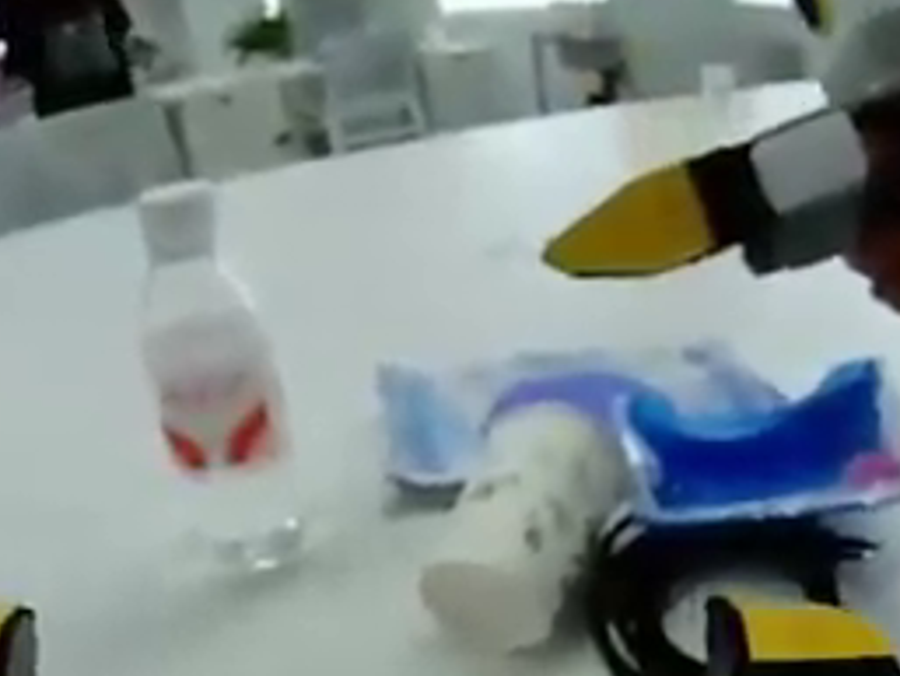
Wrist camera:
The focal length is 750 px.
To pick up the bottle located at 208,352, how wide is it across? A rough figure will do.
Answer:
5 cm
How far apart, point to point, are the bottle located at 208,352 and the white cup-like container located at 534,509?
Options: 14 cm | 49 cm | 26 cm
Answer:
14 cm
